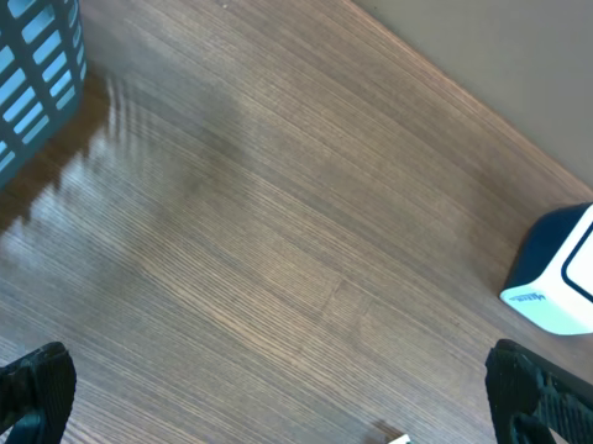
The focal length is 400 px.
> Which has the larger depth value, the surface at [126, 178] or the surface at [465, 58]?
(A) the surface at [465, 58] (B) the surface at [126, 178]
A
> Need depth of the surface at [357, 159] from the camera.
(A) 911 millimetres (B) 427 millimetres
B
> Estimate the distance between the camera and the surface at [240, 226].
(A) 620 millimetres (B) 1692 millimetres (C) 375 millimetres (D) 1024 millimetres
C
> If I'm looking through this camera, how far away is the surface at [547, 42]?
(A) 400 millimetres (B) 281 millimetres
A
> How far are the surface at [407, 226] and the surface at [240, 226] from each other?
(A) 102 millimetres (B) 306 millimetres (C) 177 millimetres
C
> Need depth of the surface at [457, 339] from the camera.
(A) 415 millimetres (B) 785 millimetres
A
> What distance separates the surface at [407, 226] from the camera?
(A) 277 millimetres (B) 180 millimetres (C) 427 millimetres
C
